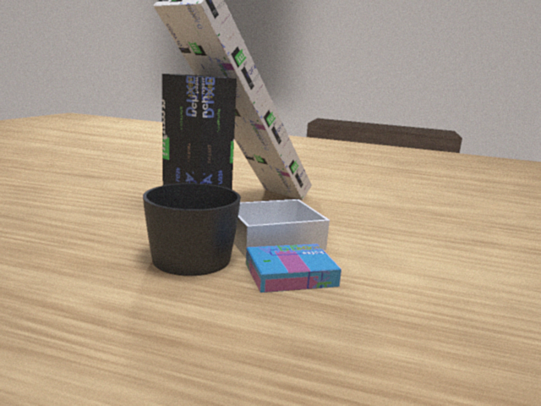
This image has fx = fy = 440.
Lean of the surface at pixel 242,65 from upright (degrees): 0
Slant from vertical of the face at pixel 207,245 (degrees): 7
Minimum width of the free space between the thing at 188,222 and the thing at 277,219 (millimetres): 7
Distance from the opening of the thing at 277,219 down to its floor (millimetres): 25
